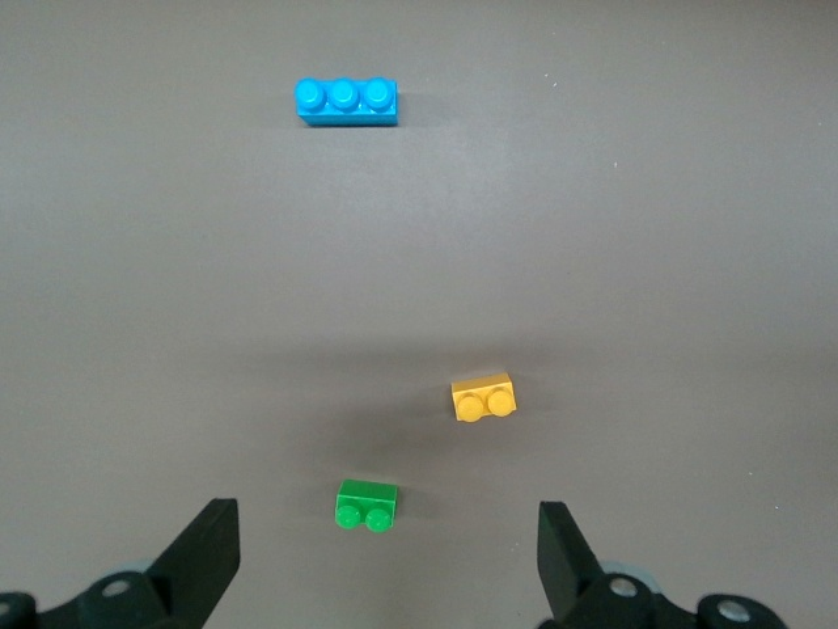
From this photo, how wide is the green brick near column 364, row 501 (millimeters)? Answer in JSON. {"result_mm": 61}
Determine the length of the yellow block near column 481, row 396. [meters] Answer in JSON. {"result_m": 0.058}
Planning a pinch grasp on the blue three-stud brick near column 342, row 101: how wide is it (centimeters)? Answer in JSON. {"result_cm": 4.6}
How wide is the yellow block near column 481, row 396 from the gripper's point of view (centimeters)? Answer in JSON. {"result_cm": 4.1}
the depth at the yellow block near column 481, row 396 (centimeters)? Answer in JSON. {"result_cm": 51.2}
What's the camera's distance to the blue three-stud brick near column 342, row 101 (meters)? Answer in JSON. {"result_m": 0.466}
